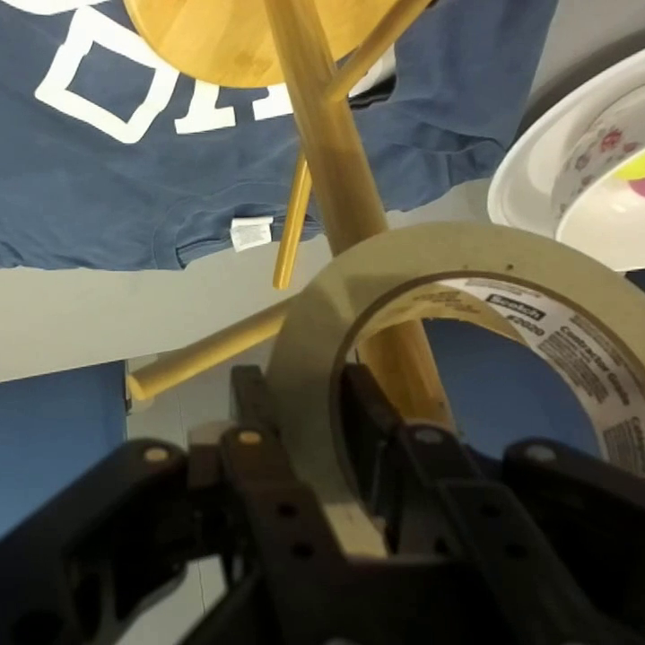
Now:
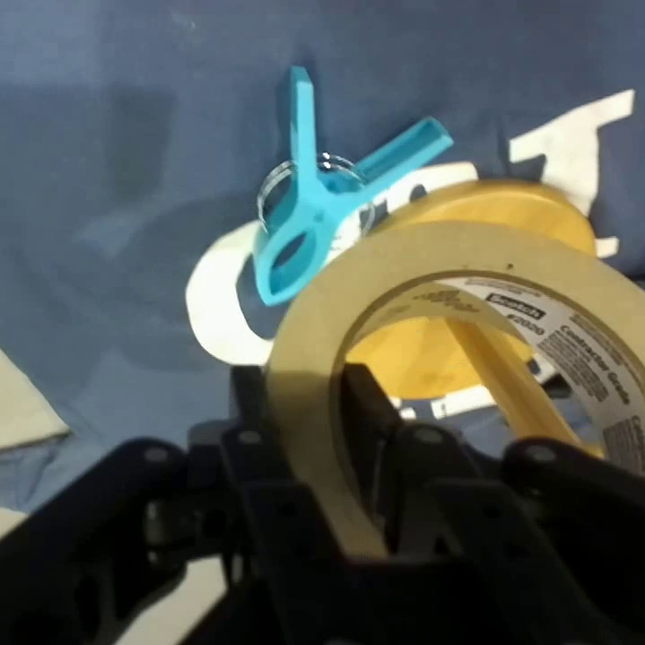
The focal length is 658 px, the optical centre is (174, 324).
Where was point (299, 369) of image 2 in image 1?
moved
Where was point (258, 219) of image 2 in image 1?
out of view
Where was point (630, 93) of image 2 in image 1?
out of view
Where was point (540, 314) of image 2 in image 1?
moved
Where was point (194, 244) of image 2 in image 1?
out of view
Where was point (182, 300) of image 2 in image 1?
out of view
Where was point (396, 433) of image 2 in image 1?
on the gripper
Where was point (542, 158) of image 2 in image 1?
out of view
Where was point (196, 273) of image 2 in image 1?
out of view
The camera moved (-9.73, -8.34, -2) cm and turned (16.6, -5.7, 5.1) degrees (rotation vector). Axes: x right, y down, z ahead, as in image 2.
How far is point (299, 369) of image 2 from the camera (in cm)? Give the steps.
Match in image 1: it moved, so can't triangulate
Estimated depth ≈ 16.1 cm
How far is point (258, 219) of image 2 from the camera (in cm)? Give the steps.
Match in image 1: out of view, so can't triangulate
Estimated depth ≈ 36.6 cm
